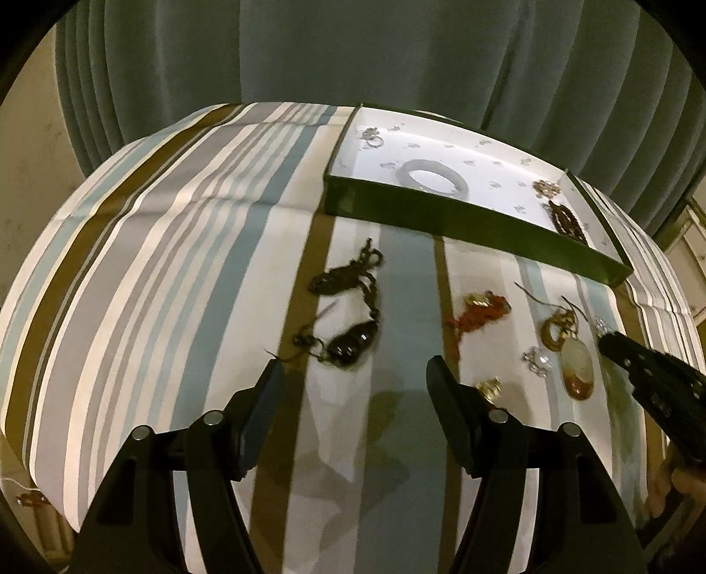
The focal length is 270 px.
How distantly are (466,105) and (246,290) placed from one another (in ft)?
2.330

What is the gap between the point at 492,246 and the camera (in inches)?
7.71

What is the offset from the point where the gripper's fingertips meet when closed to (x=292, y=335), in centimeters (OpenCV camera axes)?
(-3.4, -1.3, 1.1)

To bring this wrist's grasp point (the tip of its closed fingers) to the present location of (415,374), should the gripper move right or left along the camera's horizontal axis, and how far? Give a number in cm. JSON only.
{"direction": "right", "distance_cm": 3.2}

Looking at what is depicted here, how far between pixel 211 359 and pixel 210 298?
39mm

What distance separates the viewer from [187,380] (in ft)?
0.388

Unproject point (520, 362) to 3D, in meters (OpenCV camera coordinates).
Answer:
(0.105, 0.042, 0.145)

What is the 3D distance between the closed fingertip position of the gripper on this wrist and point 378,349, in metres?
0.018

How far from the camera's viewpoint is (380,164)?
25.1 cm

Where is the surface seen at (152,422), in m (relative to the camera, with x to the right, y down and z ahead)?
(-0.108, 0.067, 0.101)

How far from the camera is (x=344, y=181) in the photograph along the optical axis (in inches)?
6.68

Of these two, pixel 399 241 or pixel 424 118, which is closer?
pixel 399 241

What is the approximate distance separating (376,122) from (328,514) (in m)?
0.391

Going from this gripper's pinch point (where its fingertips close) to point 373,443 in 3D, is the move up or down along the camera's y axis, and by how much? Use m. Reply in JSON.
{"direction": "down", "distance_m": 0.035}

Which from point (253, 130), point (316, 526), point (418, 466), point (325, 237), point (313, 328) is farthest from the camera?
point (253, 130)

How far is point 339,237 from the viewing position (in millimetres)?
185

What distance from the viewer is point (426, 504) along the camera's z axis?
3.83 inches

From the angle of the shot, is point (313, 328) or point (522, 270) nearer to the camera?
point (313, 328)

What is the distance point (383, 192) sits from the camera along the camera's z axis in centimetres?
17.3

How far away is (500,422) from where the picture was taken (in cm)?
6.9

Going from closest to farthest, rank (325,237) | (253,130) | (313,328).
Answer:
(313,328)
(325,237)
(253,130)

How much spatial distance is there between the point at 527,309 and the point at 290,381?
0.546ft

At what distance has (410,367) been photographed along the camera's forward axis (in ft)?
0.454

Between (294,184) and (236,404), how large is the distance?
0.193 metres

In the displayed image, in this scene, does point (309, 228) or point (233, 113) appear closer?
point (309, 228)

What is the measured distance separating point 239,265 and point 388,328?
0.336 ft

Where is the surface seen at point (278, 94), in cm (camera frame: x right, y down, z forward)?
(-20.6, -53.5, 55.2)
